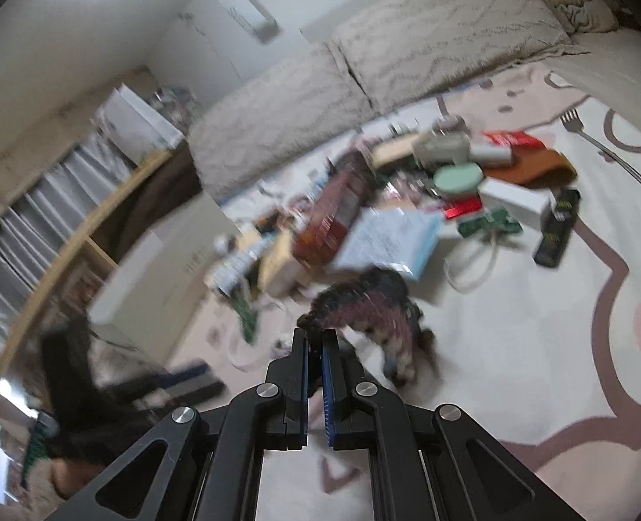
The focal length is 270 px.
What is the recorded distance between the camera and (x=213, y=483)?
0.039 meters

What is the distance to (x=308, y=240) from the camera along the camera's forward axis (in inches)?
9.66

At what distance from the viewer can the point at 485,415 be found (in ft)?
0.325

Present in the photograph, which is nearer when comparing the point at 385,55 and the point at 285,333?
the point at 285,333

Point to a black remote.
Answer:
(556, 229)

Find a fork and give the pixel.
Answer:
[577, 127]

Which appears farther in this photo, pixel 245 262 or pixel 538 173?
pixel 245 262

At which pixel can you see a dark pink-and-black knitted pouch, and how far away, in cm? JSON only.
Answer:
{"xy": [369, 311], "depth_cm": 11.8}

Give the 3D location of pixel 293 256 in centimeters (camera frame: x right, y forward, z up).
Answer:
(-2.6, 26.4, 0.3)

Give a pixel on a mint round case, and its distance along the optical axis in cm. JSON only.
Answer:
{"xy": [460, 179], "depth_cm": 21.6}

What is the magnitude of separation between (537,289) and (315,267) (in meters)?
0.202

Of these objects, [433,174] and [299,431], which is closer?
[299,431]

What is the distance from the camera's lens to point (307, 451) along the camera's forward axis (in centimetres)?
13.8

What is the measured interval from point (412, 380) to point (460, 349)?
33mm

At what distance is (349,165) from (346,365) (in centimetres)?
25.5

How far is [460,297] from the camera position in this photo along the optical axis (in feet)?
0.528

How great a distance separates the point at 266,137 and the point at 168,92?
25.00 inches

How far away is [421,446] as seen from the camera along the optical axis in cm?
6.0

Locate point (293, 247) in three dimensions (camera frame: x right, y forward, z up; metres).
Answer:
(-0.027, 0.271, 0.013)

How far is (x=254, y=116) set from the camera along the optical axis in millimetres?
758

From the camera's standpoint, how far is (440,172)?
240 mm
